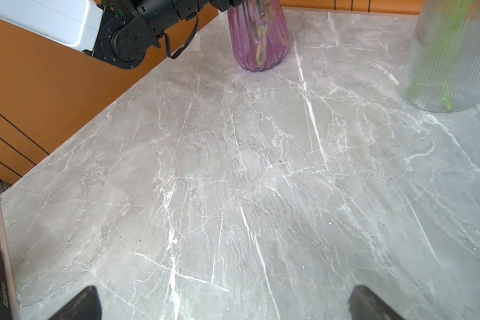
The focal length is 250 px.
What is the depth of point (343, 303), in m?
0.223
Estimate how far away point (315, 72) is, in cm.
42.4
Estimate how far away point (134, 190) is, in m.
0.393
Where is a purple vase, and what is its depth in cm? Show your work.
Pixel: (256, 21)
Edge pixels: (229, 28), (282, 13)
Apparent span = sqrt((282 - 229)**2 + (28 - 13)**2) = 55 px
Physical span ~ 9.1 cm
Distance = focal length * physical span / apparent span = 250 * 9.1 / 55 = 41.4 cm
